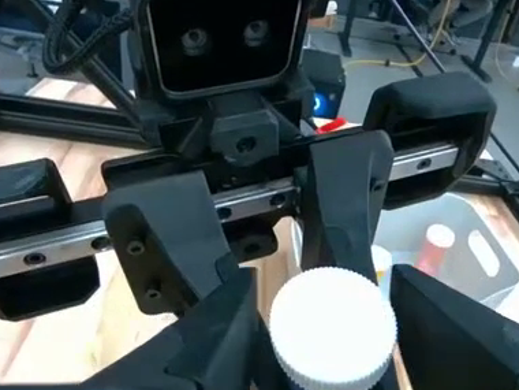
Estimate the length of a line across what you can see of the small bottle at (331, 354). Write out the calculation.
Real size: about 2.2 cm
Edges: (286, 371), (395, 331)
Apparent size = sqrt((395 - 286)^2 + (371 - 331)^2) = 116 px
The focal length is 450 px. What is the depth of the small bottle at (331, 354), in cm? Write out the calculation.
Depth = focal length * real size / apparent size = 450 * 2.2 / 116 = 8.5 cm
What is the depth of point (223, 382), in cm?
6.9
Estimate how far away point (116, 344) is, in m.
0.355
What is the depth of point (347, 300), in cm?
8.8
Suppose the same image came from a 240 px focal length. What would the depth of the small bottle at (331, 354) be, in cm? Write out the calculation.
Depth = focal length * real size / apparent size = 240 * 2.2 / 116 = 4.6 cm
